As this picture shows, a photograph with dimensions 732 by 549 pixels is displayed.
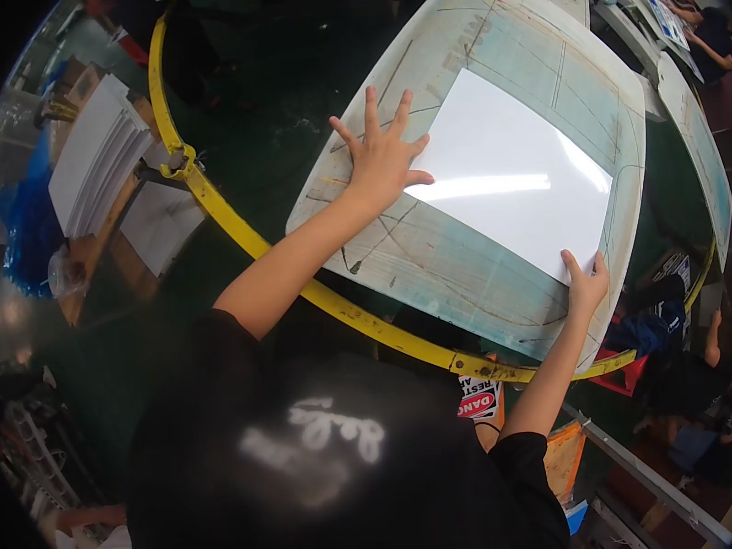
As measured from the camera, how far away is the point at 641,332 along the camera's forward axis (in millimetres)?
586

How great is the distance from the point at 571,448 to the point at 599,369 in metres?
0.247

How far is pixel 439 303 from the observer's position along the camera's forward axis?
1.231ft

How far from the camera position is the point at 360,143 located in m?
0.318

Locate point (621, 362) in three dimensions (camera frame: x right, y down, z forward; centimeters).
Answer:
(77.5, 27.0, 55.8)

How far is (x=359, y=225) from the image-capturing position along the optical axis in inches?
11.93

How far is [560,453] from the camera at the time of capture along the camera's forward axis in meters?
0.517

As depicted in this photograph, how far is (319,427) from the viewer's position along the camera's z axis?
206 millimetres

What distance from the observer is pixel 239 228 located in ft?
1.641

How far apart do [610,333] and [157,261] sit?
193.0cm

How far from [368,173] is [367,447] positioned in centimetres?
27.4

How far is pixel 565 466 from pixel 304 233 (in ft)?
3.039

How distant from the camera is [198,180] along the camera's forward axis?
1.603 feet

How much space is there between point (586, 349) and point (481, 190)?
64.7cm

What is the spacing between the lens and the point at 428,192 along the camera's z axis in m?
0.935

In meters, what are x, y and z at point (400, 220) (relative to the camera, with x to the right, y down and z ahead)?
(0.045, -0.071, 0.366)

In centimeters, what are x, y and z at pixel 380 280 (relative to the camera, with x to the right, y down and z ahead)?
(1.9, 0.7, 36.9)

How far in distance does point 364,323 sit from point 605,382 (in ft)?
5.049
